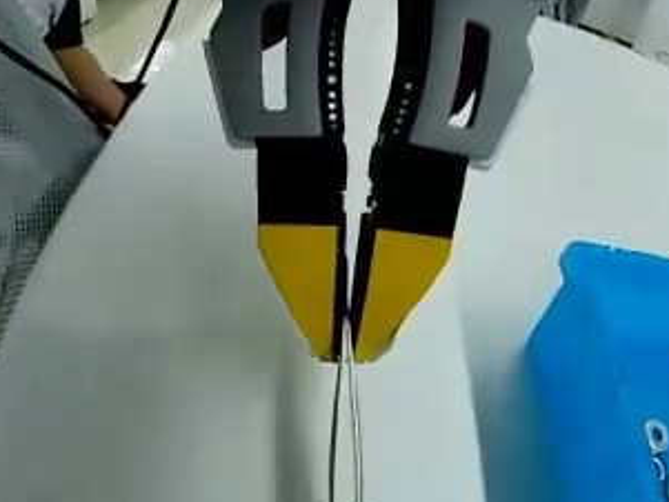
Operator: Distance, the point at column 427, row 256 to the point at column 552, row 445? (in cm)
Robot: Roughly 9.3 cm.
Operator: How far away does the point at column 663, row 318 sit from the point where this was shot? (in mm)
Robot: The depth is 177 mm.
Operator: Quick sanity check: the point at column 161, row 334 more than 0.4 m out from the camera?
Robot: Nope.
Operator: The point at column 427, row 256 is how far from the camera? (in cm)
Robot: The point at column 427, row 256 sits about 12.1 cm away.
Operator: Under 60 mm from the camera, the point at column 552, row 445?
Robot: Nope.
